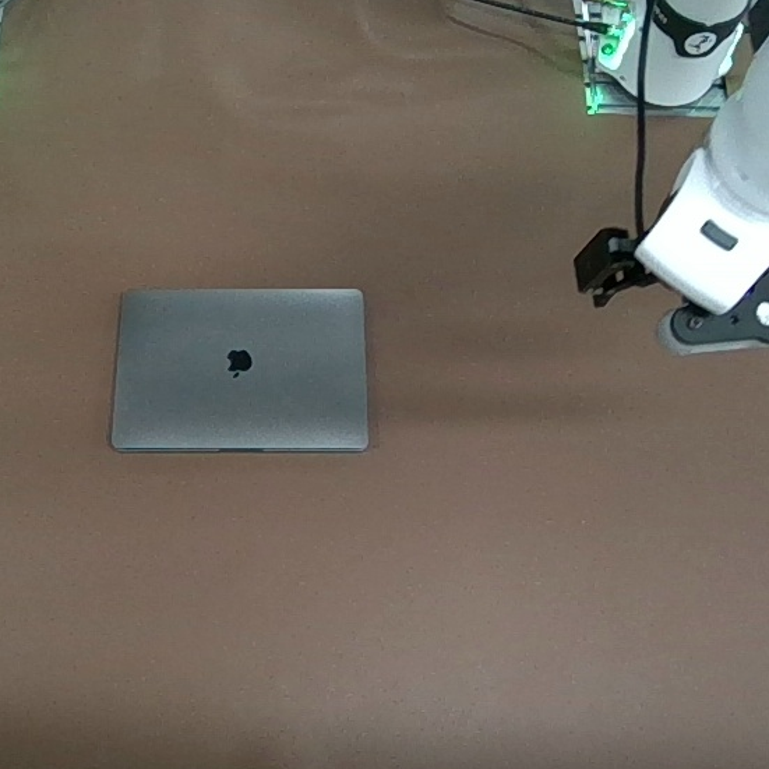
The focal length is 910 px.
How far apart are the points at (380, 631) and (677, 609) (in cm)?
33.9
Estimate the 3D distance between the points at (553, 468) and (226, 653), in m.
0.441
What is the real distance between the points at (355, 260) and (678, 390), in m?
0.431
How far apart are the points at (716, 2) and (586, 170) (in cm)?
23.8
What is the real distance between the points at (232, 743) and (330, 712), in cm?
11.1
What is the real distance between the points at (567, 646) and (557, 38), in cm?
83.6
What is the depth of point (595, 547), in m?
1.053
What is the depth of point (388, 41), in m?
1.252
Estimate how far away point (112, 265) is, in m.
1.174
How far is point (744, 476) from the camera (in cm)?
108.2
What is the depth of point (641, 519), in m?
1.064
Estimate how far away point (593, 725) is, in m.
0.994
